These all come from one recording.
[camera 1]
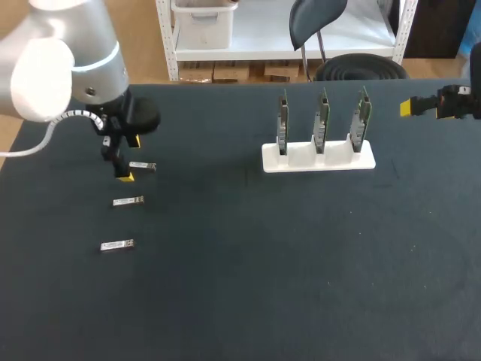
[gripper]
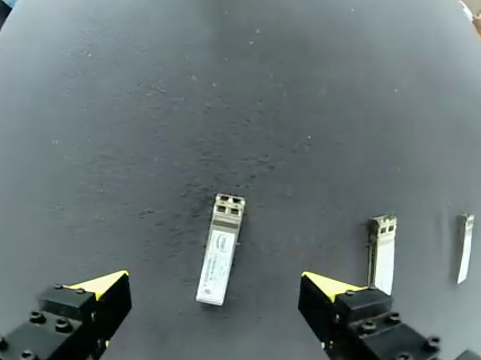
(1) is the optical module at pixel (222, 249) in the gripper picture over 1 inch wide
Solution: no
